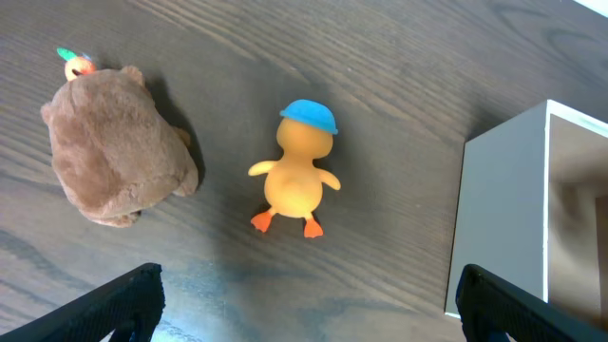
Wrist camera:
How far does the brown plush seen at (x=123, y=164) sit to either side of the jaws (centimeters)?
11.4 centimeters left or so.

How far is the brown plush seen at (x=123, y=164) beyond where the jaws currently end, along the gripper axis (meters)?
Still 0.104 meters.

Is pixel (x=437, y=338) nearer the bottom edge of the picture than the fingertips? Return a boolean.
True.

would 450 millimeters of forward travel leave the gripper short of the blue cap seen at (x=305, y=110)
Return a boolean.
false

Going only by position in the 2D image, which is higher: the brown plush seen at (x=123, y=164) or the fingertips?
The brown plush seen at (x=123, y=164) is higher in the 2D image.

